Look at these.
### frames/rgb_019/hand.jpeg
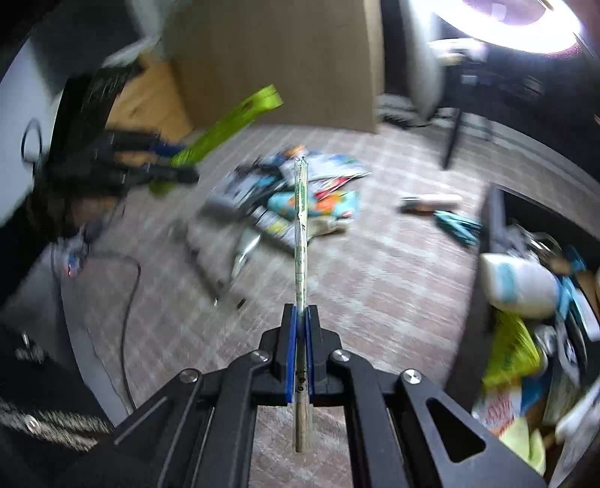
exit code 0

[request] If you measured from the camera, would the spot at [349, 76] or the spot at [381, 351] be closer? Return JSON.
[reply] {"estimate": "spot at [381, 351]"}
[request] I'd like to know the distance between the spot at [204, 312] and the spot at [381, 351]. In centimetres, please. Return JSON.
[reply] {"estimate_cm": 18.2}
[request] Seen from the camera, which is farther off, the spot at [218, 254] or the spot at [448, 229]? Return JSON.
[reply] {"estimate": "spot at [218, 254]"}
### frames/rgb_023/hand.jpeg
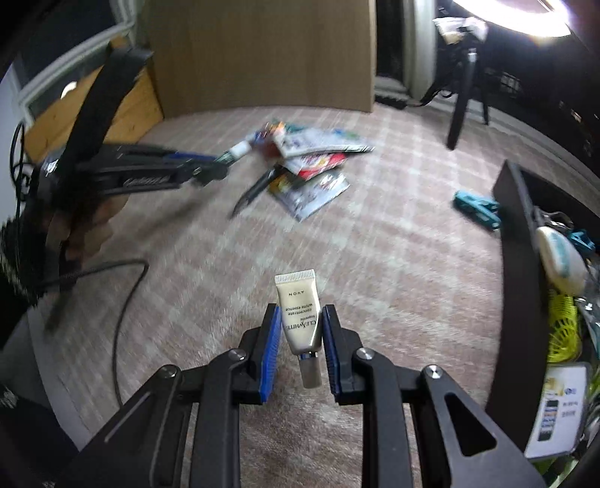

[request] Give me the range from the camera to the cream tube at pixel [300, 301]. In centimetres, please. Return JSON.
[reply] {"estimate_cm": 12.1}
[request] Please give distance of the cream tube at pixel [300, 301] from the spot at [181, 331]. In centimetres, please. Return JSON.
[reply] {"estimate_cm": 11.4}
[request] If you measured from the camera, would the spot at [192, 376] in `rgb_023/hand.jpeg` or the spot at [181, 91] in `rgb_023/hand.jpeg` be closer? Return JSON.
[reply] {"estimate": "spot at [192, 376] in `rgb_023/hand.jpeg`"}
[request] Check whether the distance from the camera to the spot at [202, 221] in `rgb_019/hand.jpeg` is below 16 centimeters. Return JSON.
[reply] {"estimate": false}
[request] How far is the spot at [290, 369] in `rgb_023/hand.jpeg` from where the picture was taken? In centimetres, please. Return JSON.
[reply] {"estimate_cm": 13.8}
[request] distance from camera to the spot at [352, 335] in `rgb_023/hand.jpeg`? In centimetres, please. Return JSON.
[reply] {"estimate_cm": 9.2}
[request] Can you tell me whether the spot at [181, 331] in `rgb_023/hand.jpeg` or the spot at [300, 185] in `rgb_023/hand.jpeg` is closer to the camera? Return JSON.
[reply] {"estimate": "spot at [181, 331] in `rgb_023/hand.jpeg`"}
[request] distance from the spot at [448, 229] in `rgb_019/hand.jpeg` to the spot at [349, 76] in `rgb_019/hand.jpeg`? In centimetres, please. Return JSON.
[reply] {"estimate_cm": 29.4}
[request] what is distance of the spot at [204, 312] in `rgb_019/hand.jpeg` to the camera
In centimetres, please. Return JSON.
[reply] {"estimate_cm": 22.9}
